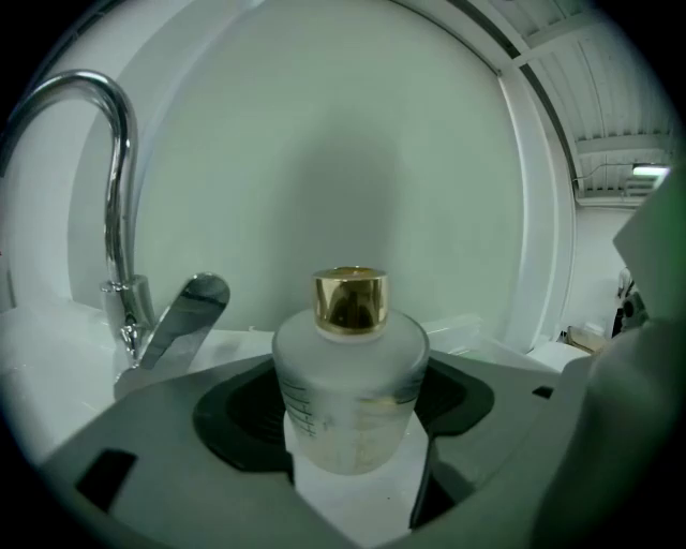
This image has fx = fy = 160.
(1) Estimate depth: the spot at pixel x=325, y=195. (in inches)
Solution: about 11.4 in
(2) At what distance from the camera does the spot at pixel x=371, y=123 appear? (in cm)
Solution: about 28.6 cm
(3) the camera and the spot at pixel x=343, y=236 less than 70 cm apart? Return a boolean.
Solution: true
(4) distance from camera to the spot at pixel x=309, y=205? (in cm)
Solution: about 28.5 cm
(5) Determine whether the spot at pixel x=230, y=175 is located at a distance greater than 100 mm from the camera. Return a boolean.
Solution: true
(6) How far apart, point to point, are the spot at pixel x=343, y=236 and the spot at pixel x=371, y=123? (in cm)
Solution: about 27.6 cm
